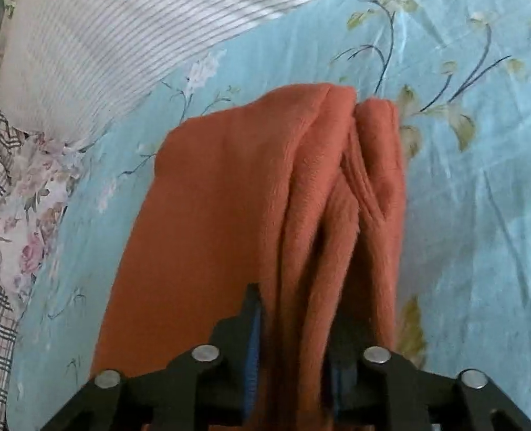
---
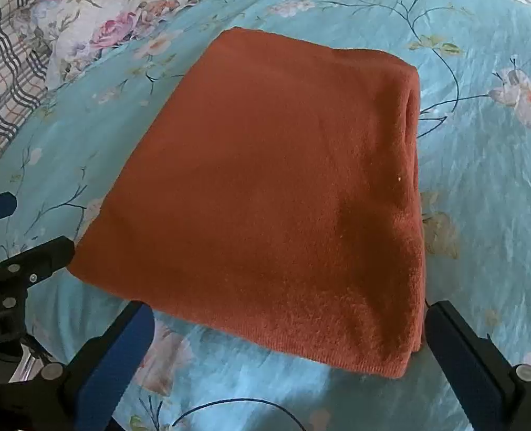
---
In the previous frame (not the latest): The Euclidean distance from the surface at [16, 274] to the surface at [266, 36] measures 758 mm.
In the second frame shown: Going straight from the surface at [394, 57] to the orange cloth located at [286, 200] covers 192 mm.
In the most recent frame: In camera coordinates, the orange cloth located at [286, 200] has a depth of 199 mm.
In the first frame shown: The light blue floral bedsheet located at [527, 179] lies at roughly 104 mm from the camera.
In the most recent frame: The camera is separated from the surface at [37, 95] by 503 mm.
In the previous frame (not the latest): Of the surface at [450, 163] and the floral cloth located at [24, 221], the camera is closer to the surface at [450, 163].
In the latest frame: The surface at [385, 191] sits 187 mm from the camera.
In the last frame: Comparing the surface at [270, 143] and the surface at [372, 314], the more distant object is the surface at [270, 143].
